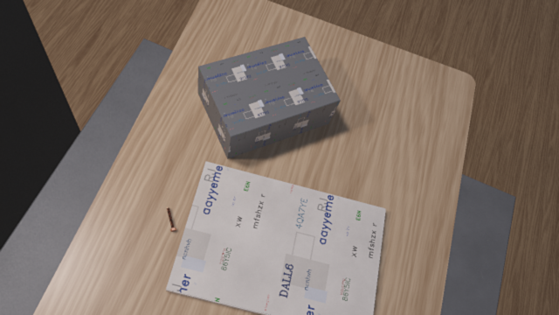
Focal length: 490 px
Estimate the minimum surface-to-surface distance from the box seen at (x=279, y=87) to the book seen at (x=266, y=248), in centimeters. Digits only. 1.5
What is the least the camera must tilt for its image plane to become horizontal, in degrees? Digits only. 26
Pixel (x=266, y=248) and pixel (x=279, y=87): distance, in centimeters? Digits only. 20.4
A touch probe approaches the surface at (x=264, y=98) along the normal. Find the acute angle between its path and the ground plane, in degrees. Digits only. 90
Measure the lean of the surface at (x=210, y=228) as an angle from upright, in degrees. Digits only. 90
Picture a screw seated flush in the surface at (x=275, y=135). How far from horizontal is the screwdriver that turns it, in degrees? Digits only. 0
